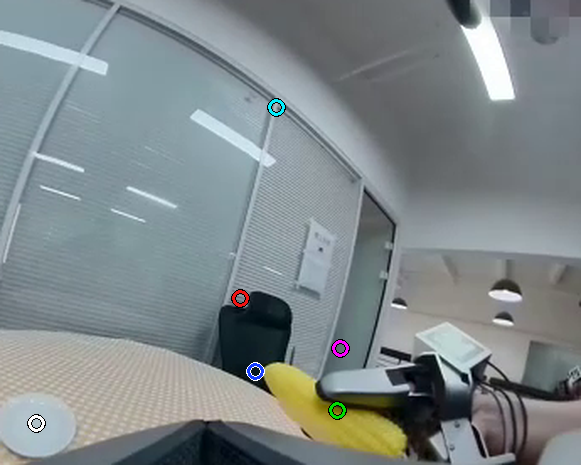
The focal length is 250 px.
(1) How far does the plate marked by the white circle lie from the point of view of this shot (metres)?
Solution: 0.17 m.
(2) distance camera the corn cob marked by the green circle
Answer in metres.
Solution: 0.18 m.
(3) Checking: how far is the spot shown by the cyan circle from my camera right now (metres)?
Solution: 1.73 m.
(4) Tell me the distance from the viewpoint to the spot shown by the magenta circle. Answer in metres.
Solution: 2.34 m.
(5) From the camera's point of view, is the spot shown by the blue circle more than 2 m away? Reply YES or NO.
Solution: NO.
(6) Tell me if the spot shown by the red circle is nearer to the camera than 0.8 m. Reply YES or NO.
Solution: NO.
